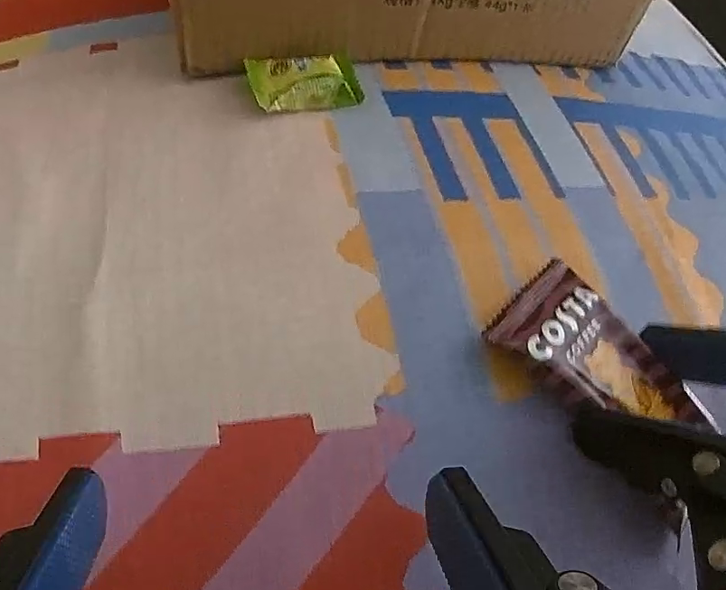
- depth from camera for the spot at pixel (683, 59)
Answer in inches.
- 12.2 inches
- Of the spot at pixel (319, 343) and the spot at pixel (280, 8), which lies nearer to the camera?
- The spot at pixel (319, 343)
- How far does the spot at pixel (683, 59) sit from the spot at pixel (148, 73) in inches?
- 13.1 inches
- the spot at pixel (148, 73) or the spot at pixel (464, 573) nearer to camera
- The spot at pixel (464, 573)
